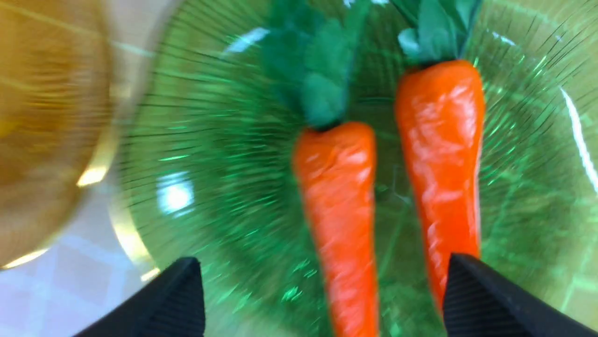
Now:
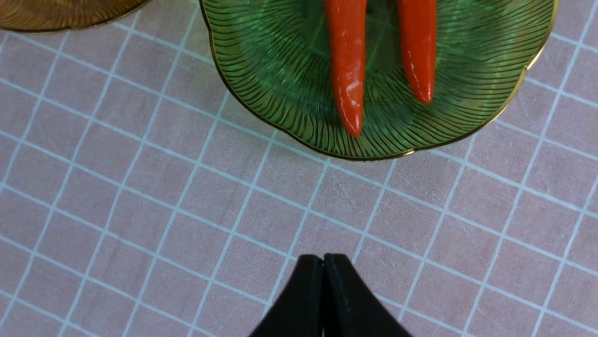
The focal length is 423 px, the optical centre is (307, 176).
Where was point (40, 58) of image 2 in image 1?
out of view
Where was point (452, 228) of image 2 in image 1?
out of view
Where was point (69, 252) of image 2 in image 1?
out of view
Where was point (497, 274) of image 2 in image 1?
out of view
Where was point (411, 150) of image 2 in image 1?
out of view
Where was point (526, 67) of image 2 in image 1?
out of view
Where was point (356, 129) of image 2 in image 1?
out of view
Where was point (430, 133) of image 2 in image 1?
out of view
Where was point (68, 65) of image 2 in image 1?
out of view
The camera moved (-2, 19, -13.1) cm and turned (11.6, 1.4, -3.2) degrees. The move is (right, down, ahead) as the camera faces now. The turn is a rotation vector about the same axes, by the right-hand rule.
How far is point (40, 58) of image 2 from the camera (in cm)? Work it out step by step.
Match in image 1: out of view, so can't triangulate
Estimated depth ≈ 35.1 cm
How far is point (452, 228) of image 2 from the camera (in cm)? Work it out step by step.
Match in image 1: out of view, so can't triangulate
Estimated depth ≈ 33.5 cm
